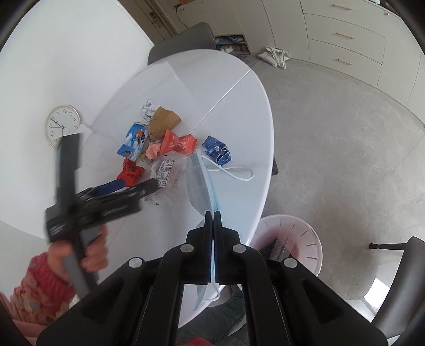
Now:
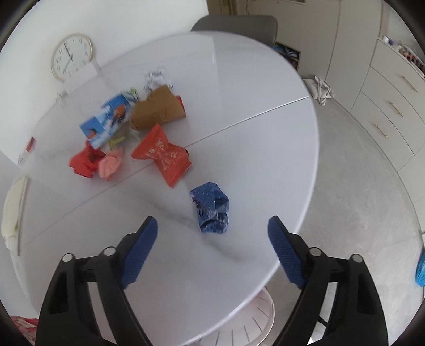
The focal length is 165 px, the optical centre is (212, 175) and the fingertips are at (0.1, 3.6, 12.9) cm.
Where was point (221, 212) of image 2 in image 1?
[223, 148]
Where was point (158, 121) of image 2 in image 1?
[166, 128]
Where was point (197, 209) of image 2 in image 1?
[210, 156]
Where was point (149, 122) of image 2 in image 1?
[161, 131]
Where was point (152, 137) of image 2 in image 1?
[168, 137]
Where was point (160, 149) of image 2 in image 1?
[176, 140]
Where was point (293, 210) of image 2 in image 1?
[264, 135]
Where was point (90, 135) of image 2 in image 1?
[127, 155]
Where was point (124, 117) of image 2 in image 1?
[144, 135]
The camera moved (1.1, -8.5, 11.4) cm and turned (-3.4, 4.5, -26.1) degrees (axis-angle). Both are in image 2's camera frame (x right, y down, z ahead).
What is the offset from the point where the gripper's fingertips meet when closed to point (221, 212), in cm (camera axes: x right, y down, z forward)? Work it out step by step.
In image 1: (223, 148)
Lens distortion: small
Corrected for the turn = (223, 148) rotated by (3.4, -4.5, 26.1) degrees = (224, 143)
Parallax in y = 143 - 212 = -69 px
Pixels from centre = 143 - 175 = -32 px
Depth = (focal length × move down - pixels from centre × move ahead) / parallax = (165 × (-8.5) - (-32) × 11.4) / (-69) = (-1402.5 - (-364.8)) / (-69) = -1037.7 / (-69) = 15.0 cm
Right of the camera = (x - centre x) × depth / focal length = (221 - 212) × 15.0 / 165 = 0.8 cm
Down from the camera = (y - centre y) × depth / focal length = (212 - 175) × 15.0 / 165 = 3.4 cm
From the fingertips = (right, down, depth) - fingertips = (0.8, 3.4, 15.0) - (0.1, 3.6, 12.9) = (0.7, -0.2, 2.1) cm
Would the fingertips close on that exact spot? no
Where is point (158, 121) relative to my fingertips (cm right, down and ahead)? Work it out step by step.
In image 1: (166, 128)
Lens distortion: small
Corrected for the turn = (166, 128) rotated by (3.4, -4.5, 26.1) degrees = (180, 97)
Parallax in y = 97 - 121 = -24 px
Pixels from centre = 97 - 175 = -78 px
Depth = (focal length × move down - pixels from centre × move ahead) / parallax = (165 × (-8.5) - (-78) × 11.4) / (-24) = (-1402.5 - (-889.2)) / (-24) = -513.3 / (-24) = 21.4 cm
Right of the camera ≈ -7.6 cm
Down from the camera ≈ -7.6 cm
From the fingertips = (right, down, depth) - fingertips = (-7.6, -7.6, 21.4) - (0.1, 3.6, 12.9) = (-7.7, -11.2, 8.5) cm
Would the fingertips close on that exact spot? no
